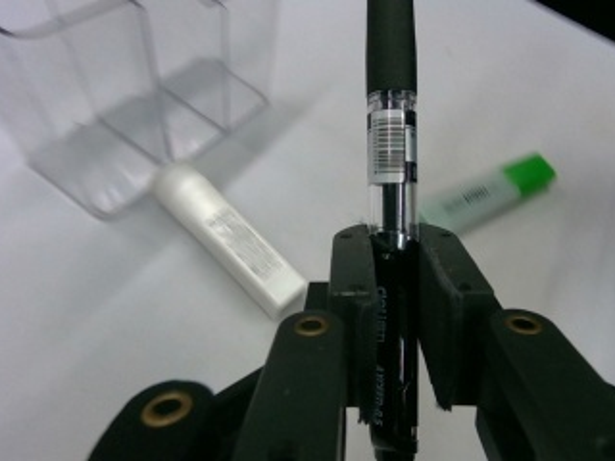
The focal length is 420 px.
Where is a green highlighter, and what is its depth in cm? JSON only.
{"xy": [471, 202], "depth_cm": 24.6}
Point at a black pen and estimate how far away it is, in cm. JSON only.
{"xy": [389, 39], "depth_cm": 8.9}
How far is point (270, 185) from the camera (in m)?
0.237
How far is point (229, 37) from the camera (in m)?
0.196
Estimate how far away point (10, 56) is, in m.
0.125
